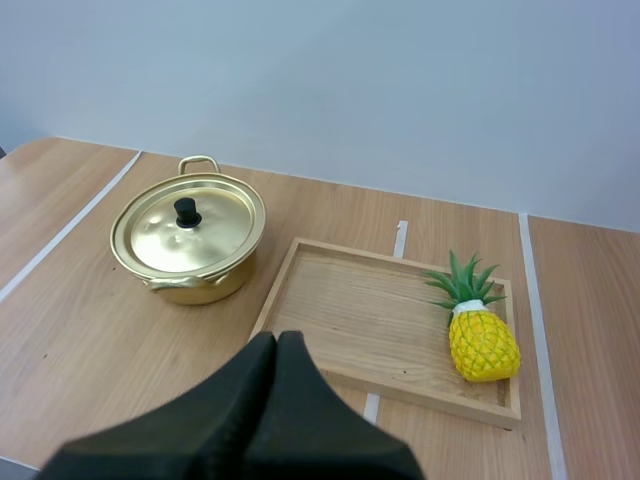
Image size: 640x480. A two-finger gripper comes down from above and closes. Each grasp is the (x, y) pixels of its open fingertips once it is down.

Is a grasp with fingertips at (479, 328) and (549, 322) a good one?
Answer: No

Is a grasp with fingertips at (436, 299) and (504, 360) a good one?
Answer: No

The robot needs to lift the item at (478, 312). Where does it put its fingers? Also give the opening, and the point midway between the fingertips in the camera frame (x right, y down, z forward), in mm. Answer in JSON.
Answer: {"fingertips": [[438, 320], [508, 313]], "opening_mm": 73, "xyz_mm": [150, 74, 389]}

